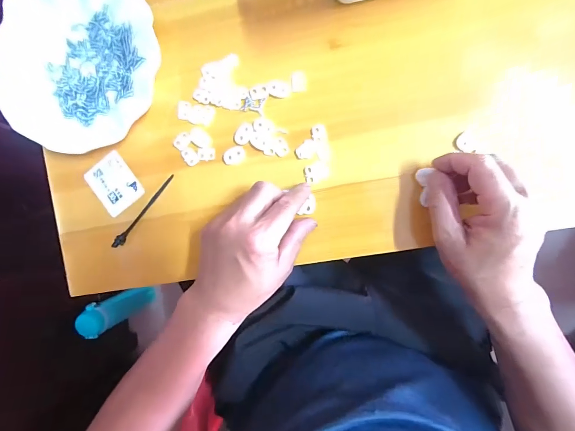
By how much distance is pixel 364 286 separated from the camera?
0.410m

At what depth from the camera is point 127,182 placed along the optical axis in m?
0.354

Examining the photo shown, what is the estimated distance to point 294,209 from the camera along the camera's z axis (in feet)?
0.950

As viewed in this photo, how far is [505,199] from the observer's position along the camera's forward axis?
235 millimetres

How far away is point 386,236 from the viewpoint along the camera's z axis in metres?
0.325

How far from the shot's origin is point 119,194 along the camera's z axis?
0.357 metres

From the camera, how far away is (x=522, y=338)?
25.6cm

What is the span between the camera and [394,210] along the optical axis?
1.052 ft

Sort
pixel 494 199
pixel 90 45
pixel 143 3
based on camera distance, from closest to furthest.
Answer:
pixel 494 199 → pixel 143 3 → pixel 90 45

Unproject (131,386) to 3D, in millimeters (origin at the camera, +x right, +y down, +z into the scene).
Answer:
(-143, 158, 292)

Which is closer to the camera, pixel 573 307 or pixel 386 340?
pixel 386 340

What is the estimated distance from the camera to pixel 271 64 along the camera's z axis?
1.073ft

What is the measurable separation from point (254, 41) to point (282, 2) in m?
0.047

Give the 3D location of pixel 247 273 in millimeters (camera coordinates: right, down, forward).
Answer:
(-34, 49, 267)

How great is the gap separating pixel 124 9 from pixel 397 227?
35.8 cm

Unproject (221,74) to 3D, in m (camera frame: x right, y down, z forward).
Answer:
(-0.069, -0.148, 0.332)

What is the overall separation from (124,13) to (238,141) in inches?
6.94

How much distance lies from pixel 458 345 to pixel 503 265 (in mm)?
170

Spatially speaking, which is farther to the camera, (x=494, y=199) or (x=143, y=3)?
(x=143, y=3)

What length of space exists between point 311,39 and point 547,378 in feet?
1.208

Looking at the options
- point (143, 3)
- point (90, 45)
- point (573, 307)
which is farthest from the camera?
point (573, 307)

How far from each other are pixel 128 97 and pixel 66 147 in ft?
0.272
